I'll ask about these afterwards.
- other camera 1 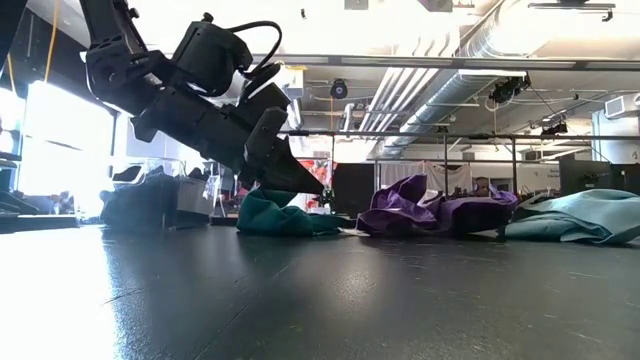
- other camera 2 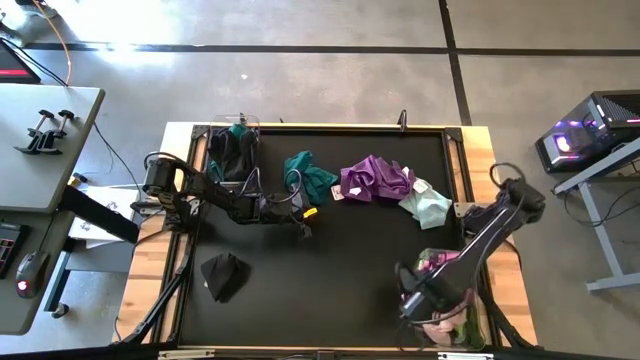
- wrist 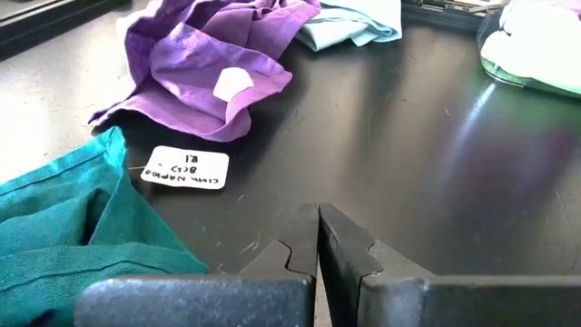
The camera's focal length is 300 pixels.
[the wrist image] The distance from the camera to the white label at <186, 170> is 19 cm.
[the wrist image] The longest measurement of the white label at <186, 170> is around 5 cm.
